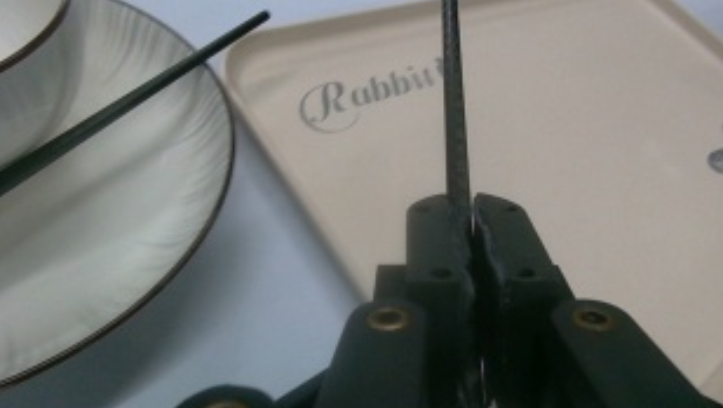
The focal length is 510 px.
(1) Any idea how far the surface at (475, 66) is from the surface at (557, 19) in centimetres? Digits only.
Solution: 10.4
(2) What is the depth value of the surface at (557, 19) in centimetres? Digits only.
Solution: 35.7
(3) Measure the straight-line distance from the surface at (519, 55) to the surface at (620, 29). (Unit: centimetres) Digits only.
Solution: 11.3
(4) Say the depth of the surface at (646, 116). (Unit: centimetres) Digits only.
Solution: 31.5
(5) Does the camera see the surface at (299, 296) at a greater distance than the surface at (475, 66)? Answer yes or no.
Solution: No
(6) What's the front-to-back distance from the surface at (205, 151) to the surface at (519, 55), relative to the camera in centimetres? Digits only.
Solution: 11.5
(7) For this image, determine the depth of the surface at (620, 29). (Unit: centimetres) Digits only.
Solution: 37.0
(8) How far is it from the surface at (205, 151) over to the surface at (646, 116) in centimetres? Digits only.
Solution: 27.2
